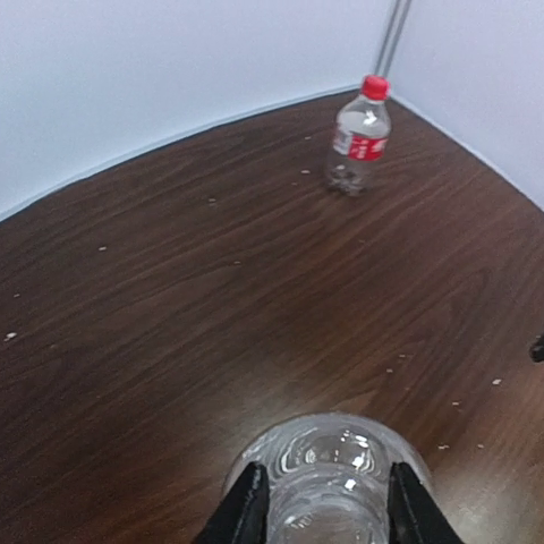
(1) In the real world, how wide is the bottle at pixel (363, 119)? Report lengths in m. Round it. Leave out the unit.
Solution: 0.06
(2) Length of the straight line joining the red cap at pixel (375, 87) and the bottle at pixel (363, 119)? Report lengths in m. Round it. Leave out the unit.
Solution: 0.04
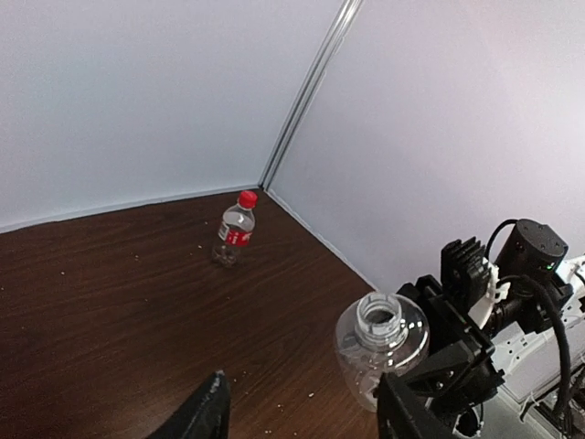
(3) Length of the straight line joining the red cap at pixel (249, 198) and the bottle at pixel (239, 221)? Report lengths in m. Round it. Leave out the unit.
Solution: 0.05
